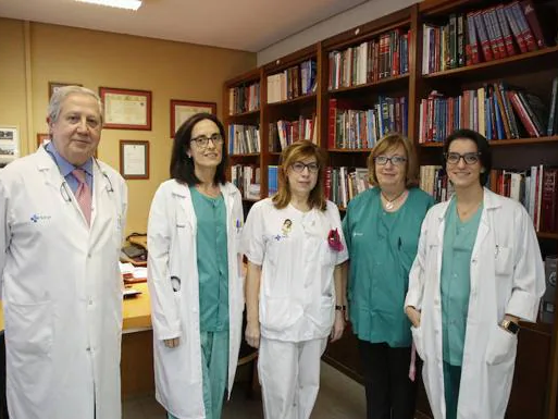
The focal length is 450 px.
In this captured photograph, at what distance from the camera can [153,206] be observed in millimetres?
1848

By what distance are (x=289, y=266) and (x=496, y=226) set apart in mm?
808

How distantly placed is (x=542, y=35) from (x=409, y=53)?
71cm

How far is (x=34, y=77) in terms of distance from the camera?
3.83 m

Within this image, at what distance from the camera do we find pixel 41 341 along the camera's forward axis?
4.75ft

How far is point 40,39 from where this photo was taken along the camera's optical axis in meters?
3.82

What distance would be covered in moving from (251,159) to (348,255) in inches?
105

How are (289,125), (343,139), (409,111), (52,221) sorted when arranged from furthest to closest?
(289,125)
(343,139)
(409,111)
(52,221)

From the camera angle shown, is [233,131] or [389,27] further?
[233,131]

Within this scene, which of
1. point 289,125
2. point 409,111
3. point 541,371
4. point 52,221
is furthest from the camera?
point 289,125

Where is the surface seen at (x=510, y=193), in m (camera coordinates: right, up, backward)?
(1.12, 0.08, -2.19)

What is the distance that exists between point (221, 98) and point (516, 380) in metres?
3.65

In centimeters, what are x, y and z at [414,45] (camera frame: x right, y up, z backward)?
(77, 93, -255)

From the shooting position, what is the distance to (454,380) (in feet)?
5.91

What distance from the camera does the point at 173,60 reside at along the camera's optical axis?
14.4 ft

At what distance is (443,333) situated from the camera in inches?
69.4

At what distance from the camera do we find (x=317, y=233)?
75.2 inches

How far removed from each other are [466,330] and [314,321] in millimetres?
586

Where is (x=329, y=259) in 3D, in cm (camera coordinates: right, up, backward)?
(21, -21, -193)

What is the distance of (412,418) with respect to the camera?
6.50 ft

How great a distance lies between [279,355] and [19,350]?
96 centimetres

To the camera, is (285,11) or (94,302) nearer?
(94,302)

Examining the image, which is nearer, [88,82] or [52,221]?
[52,221]
